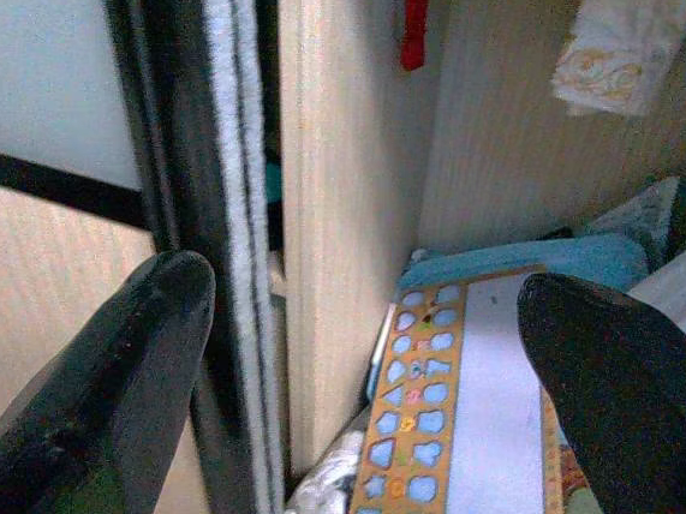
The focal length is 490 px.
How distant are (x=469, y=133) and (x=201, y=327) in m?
0.593

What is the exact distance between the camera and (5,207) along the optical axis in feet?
0.929

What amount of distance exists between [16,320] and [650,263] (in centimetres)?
60.0

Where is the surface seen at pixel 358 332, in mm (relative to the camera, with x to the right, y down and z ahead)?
(17, 86, 559)

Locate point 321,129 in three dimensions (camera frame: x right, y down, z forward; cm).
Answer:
(-1.5, -8.9, 34.2)

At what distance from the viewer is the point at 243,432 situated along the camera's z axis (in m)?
0.299

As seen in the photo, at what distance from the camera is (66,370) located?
62 mm

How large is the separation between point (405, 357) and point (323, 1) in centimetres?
42.3

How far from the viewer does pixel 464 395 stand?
53.3 cm

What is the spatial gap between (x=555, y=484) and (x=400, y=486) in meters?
0.147

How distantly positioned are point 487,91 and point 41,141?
50.1 centimetres

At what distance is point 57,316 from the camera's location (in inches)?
12.92

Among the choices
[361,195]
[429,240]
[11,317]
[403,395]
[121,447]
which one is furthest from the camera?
[429,240]

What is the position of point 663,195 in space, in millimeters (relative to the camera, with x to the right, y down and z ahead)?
(349, -67, 534)

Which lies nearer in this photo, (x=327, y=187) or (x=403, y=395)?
(x=327, y=187)

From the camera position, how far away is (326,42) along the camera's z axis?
12.47 inches

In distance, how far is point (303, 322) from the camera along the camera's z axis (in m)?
0.430

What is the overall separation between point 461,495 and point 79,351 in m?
0.477

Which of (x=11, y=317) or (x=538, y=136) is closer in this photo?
(x=11, y=317)

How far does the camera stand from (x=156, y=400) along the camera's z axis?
72mm

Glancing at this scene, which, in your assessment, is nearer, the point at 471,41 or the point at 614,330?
the point at 614,330

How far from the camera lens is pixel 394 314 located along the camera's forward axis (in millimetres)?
662

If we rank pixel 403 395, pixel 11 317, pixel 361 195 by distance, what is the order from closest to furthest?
pixel 11 317, pixel 361 195, pixel 403 395
